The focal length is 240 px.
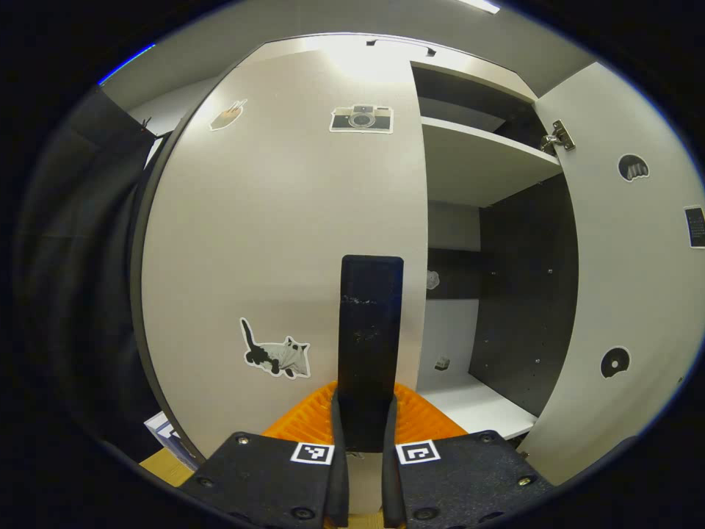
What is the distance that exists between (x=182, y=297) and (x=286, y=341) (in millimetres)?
105

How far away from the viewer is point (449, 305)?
19.56 inches

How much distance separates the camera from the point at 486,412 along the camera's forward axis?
28.8 centimetres

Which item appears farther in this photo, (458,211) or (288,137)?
(458,211)

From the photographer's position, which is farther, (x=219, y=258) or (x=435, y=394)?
(x=435, y=394)

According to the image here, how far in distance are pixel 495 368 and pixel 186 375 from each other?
1.728 ft

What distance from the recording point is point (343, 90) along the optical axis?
18.6cm

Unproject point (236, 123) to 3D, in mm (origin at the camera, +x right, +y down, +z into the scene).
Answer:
(-122, -166, 180)

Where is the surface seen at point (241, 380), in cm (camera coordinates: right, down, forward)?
(-9.8, 11.4, 16.5)

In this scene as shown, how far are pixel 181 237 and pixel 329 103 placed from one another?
20.3 centimetres

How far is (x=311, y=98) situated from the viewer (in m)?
0.185

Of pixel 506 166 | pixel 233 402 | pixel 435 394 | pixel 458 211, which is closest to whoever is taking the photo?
pixel 233 402

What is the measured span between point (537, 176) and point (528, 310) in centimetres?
25.7

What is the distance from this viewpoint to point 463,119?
0.350 metres

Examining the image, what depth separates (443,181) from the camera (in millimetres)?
359

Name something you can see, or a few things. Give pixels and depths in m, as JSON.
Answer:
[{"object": "cat sticker", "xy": [277, 356], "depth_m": 0.167}]

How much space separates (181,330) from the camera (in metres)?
0.165

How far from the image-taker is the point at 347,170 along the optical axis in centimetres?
17.7
